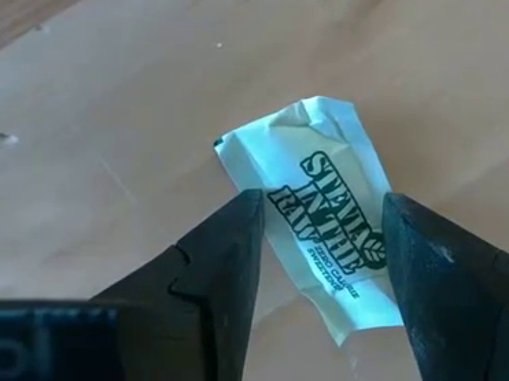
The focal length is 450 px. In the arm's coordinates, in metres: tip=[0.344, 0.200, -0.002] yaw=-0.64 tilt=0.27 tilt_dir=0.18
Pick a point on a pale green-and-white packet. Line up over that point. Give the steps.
Pale green-and-white packet: pixel (301, 155)
Spot straight below the gripper: (328, 216)
Gap right in the picture: about -0.008 m
Gap up in the picture: about 0.017 m
Picture right, in the arm's axes = (cos(yaw), sin(yaw)) = (cos(-0.64), sin(-0.64)) = (0.802, -0.597)
Picture up, in the arm's axes = (-sin(yaw), cos(yaw)) = (0.597, 0.802)
Move = gap right * picture right + gap up * picture up = -0.008 * (0.802, -0.597) + 0.017 * (0.597, 0.802) = (0.004, 0.018) m
Target = tip + move = (0.344, 0.200) + (0.004, 0.018) = (0.348, 0.218) m
Length of the move = sqrt(0.004^2 + 0.018^2) = 0.018 m
Lined up before moving (within 0.02 m)? 0.018 < 0.02, so yes
